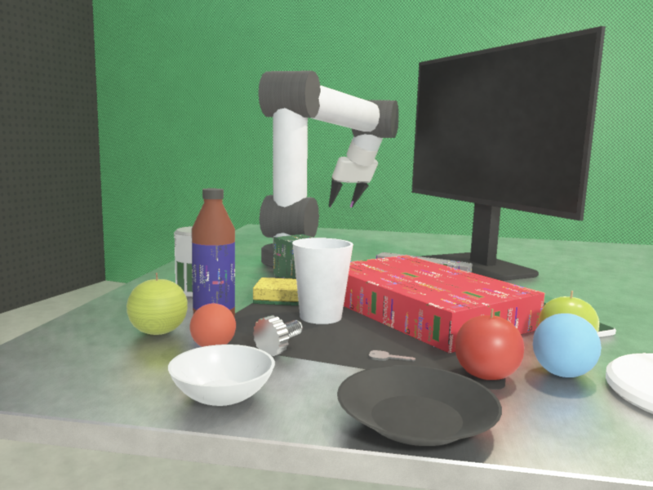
**What's the distance to the monitor located at (508, 135) from the camera position (mm)?**
About 1080 mm

**Say whether the spot at (624, 362) sits closer to the lens than the cup located at (322, 278) does.**
Yes

**Need to know if the sponge located at (276, 291) is further from the camera than the spot at (522, 445).**
Yes

